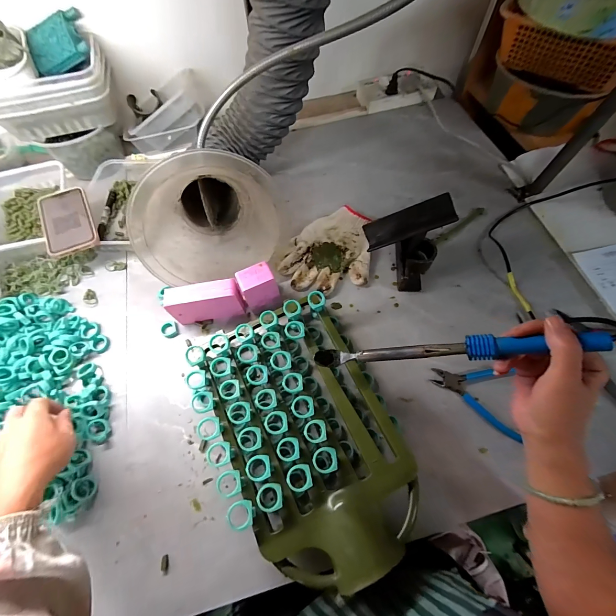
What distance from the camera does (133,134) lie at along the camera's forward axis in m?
0.65

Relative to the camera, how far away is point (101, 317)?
51.9 centimetres

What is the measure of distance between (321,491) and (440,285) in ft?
1.22

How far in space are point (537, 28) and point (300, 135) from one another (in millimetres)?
476

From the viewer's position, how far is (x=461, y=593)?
0.935 feet

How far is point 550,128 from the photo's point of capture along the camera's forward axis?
0.62 m

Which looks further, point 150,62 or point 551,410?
point 150,62

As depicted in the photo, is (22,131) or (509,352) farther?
(22,131)

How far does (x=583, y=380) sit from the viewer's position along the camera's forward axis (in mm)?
266

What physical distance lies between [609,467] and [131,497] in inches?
25.82

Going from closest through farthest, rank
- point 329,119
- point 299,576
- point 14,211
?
point 299,576 → point 14,211 → point 329,119

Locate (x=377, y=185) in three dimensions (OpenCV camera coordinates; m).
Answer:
(0.158, -0.279, 0.688)

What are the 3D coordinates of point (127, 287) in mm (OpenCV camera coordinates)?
(-326, -36, 545)

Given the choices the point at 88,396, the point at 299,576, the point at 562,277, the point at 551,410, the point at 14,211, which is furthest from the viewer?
the point at 14,211

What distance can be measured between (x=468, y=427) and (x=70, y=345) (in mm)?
605

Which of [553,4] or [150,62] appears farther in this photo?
[150,62]

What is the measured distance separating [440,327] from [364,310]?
0.410 feet

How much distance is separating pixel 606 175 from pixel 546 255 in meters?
0.22

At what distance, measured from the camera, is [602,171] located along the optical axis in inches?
24.27

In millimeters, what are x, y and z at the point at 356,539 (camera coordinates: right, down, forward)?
(50, 236, 310)

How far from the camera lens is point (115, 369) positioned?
479 millimetres

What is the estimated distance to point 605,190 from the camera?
0.58m

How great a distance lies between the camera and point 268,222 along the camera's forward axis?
478 mm
